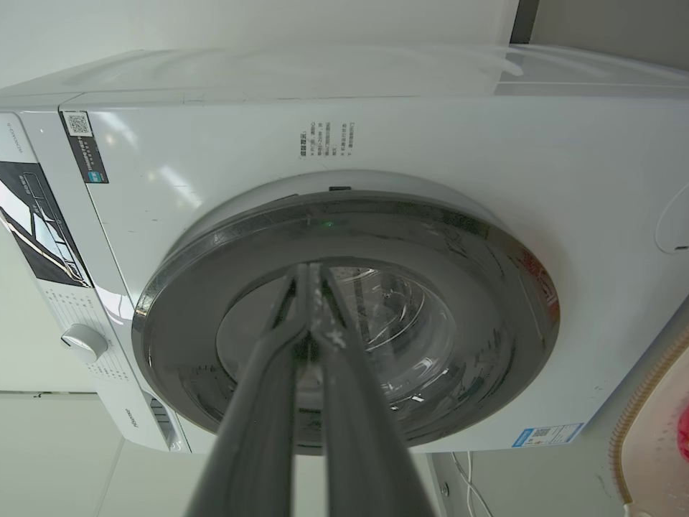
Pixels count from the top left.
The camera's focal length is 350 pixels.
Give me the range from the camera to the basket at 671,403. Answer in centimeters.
43.6
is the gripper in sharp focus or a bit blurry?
a bit blurry
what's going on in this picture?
a gripper is pointing at the round door of a white front-loading washing machine, which appears turned sideways in the view.
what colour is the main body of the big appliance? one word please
white
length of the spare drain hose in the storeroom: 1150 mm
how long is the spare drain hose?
the spare drain hose is 1150 mm long.
